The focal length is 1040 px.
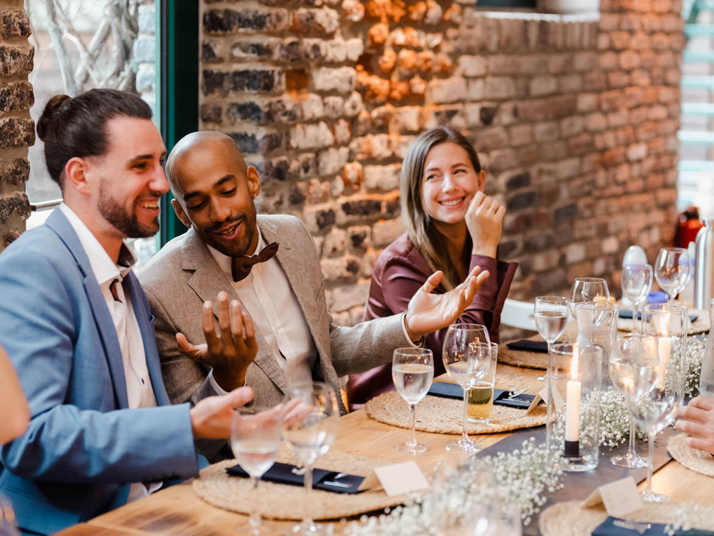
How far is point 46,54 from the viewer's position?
317 cm

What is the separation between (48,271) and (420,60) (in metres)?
2.64

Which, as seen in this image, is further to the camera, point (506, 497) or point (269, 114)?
point (269, 114)

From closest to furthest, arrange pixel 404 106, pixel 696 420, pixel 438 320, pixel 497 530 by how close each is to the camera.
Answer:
1. pixel 497 530
2. pixel 696 420
3. pixel 438 320
4. pixel 404 106

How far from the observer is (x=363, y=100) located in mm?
4051

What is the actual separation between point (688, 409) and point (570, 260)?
11.9 feet

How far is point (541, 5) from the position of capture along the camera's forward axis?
5.64m

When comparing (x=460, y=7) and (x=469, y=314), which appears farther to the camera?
(x=460, y=7)

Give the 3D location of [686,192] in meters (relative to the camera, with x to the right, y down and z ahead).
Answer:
(2.40, -0.55, 7.58)

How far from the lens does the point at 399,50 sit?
13.8ft

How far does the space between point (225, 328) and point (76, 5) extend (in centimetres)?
154

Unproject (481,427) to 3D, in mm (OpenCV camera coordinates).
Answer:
(257, 328, 2134)

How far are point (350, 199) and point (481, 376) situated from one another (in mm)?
2030

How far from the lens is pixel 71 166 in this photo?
2.22 metres

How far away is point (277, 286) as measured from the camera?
9.01 feet

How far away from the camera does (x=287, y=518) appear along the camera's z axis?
5.34 feet

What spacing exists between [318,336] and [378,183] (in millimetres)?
1568

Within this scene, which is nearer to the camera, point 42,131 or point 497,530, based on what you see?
point 497,530

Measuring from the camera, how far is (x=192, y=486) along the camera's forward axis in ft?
5.88

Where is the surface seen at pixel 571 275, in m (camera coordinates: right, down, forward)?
(1.15, 0.04, 5.58)

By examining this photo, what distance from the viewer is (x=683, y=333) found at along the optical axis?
2500mm

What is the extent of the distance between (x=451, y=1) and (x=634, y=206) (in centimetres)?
224

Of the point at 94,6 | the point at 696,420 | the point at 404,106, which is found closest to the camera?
the point at 696,420
